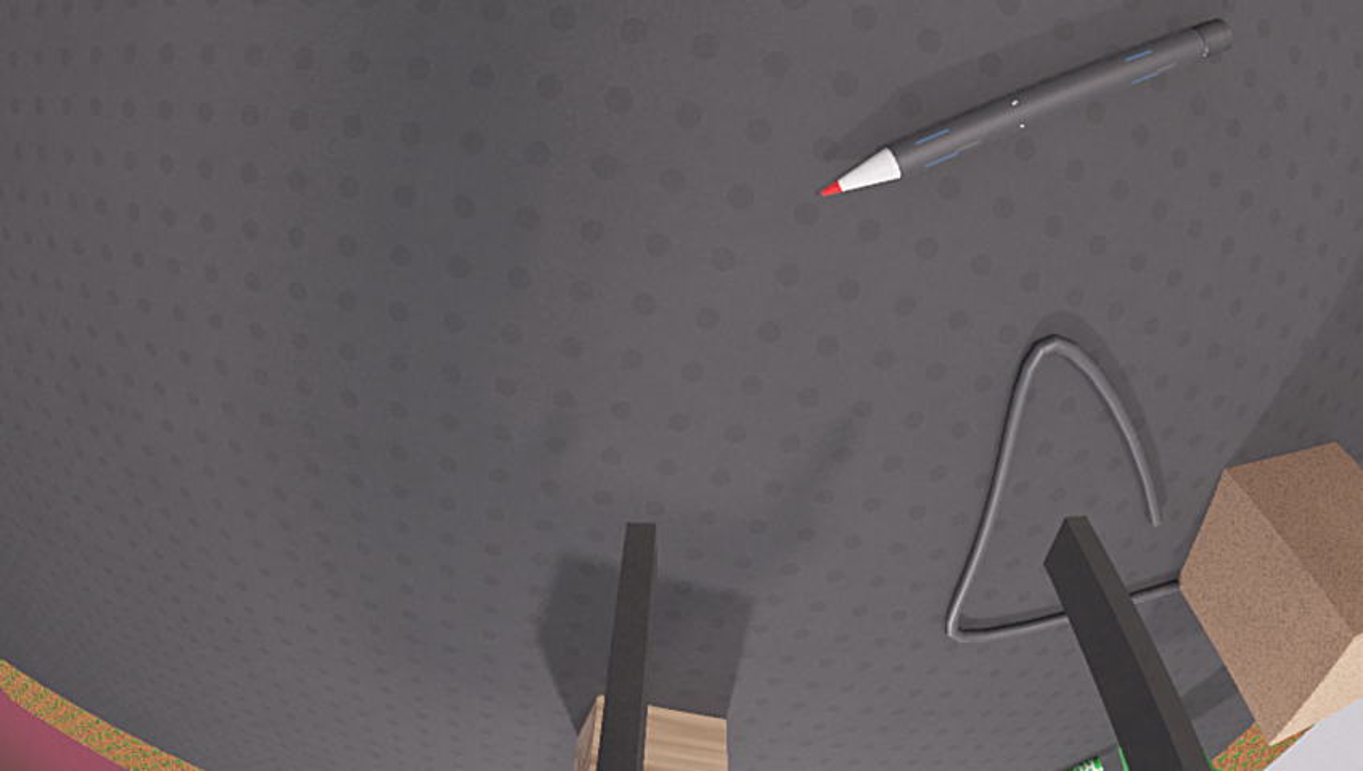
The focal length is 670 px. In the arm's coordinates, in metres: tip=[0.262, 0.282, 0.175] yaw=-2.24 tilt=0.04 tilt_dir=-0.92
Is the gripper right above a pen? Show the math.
Pen: at (1037, 103)
Going straight down, the gripper lands at: (802, 323)
Error right in the picture ~ 0.057 m
Error up in the picture ~ 0.070 m
Picture right, in the arm's axes = (cos(yaw), sin(yaw)) = (cos(-2.24), sin(-2.24)) = (-0.620, -0.784)
Picture up, in the arm's axes = (-sin(yaw), cos(yaw)) = (0.784, -0.620)
Move = error right * picture right + error up * picture up = 0.057 * (-0.620, -0.784) + 0.070 * (0.784, -0.620) = (0.020, -0.088) m
Target = tip + move = (0.262, 0.282) + (0.020, -0.088) = (0.282, 0.194) m
Length of the move = sqrt(0.020**2 + (-0.088)**2) = 0.090 m
Lined up (within 0.02 m)? 0.090 >= 0.02, so no
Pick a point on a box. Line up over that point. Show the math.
Box: at (1285, 585)
Going straight down, the gripper lands at: (802, 323)
Error right in the picture ~ 0.197 m
Error up in the picture ~ -0.071 m
Picture right, in the arm's axes = (cos(yaw), sin(yaw)) = (cos(-2.24), sin(-2.24)) = (-0.620, -0.784)
Picture up, in the arm's axes = (-sin(yaw), cos(yaw)) = (0.784, -0.620)
Move = error right * picture right + error up * picture up = 0.197 * (-0.620, -0.784) + (-0.071) * (0.784, -0.620) = (-0.178, -0.110) m
Target = tip + move = (0.262, 0.282) + (-0.178, -0.110) = (0.084, 0.172) m
Length of the move = sqrt((-0.178)**2 + (-0.110)**2) = 0.209 m
Lined up already (within 0.02 m)? 0.209 >= 0.02, so no
